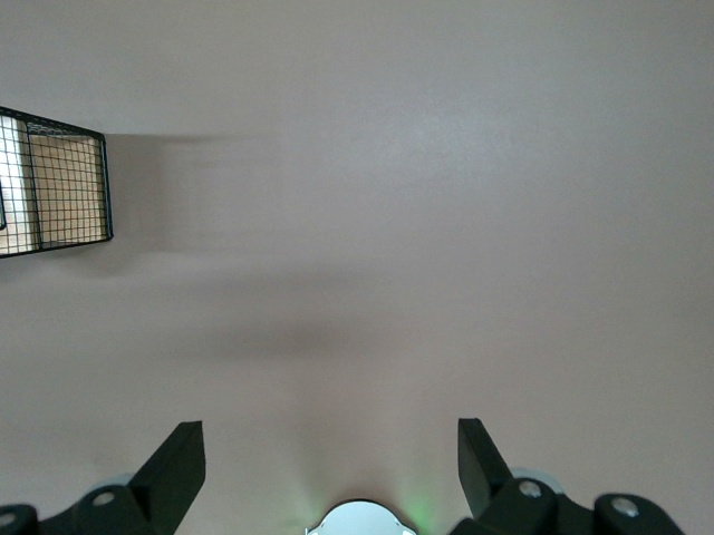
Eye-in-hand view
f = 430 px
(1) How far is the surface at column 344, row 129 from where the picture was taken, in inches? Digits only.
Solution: 24.6
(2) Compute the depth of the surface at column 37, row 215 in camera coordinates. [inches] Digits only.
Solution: 20.3
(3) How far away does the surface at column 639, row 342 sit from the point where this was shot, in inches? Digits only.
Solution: 26.3
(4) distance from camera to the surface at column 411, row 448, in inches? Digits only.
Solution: 27.9
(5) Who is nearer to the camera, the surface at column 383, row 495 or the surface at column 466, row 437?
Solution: surface at column 466, row 437
